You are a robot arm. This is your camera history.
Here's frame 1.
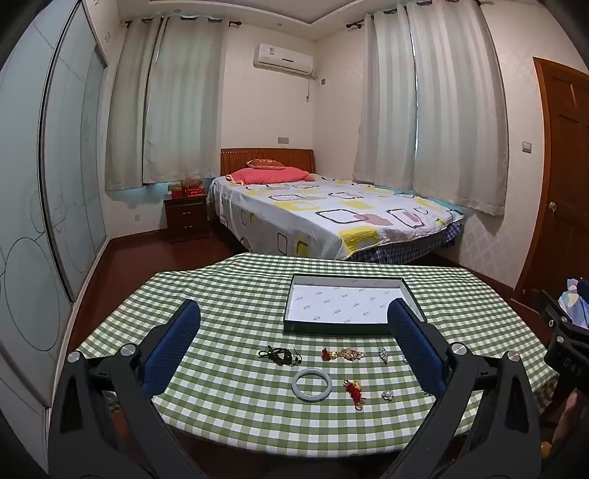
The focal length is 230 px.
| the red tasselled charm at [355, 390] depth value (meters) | 0.31 |
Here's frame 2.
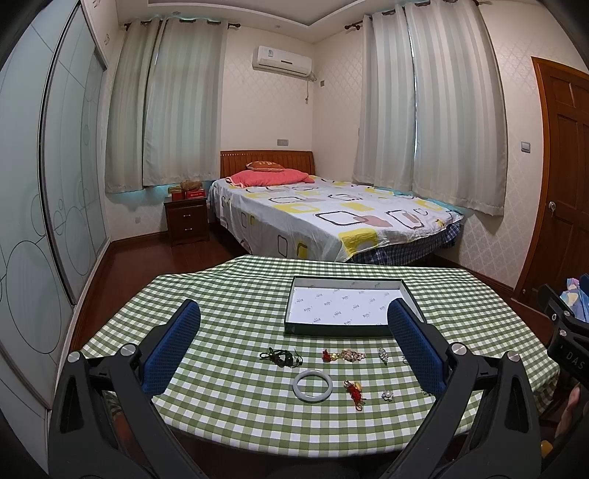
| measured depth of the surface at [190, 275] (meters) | 0.69 |
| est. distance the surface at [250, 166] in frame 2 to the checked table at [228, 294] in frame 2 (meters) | 2.18 |
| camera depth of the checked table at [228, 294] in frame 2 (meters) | 0.60 |
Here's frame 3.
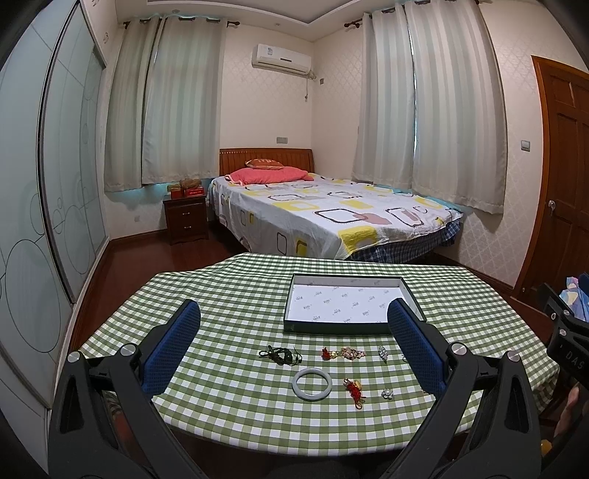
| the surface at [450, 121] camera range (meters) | 1.38 |
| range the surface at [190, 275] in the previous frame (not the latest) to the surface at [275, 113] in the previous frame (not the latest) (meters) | 2.68 |
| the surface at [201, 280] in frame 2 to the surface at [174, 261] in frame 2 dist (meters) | 1.42 |
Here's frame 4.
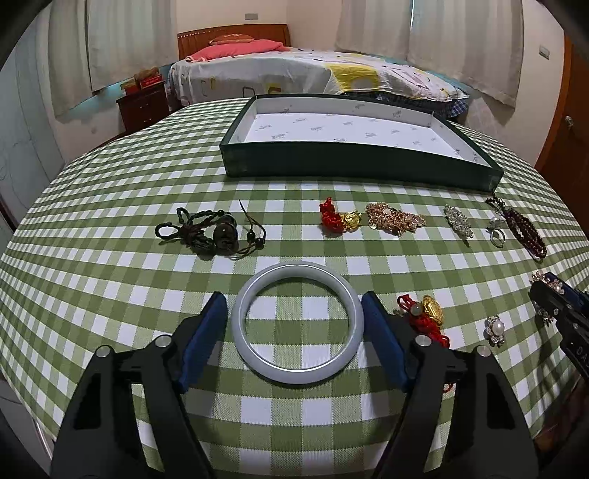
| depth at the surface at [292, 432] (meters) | 0.08 |
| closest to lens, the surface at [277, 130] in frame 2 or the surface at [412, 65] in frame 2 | surface at [412, 65] in frame 2 |
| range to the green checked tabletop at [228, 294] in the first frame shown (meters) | 0.59 |
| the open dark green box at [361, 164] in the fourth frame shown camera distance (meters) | 0.19 |
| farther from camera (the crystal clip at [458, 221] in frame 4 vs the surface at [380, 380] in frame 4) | crystal clip at [458, 221] in frame 4 |
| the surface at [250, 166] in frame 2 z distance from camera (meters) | 2.52 |
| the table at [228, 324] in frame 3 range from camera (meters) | 0.48 |
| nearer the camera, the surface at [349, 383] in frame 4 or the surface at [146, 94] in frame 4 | surface at [349, 383] in frame 4 |
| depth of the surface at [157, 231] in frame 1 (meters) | 2.31 |
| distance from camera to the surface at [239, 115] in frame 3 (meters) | 2.46 |
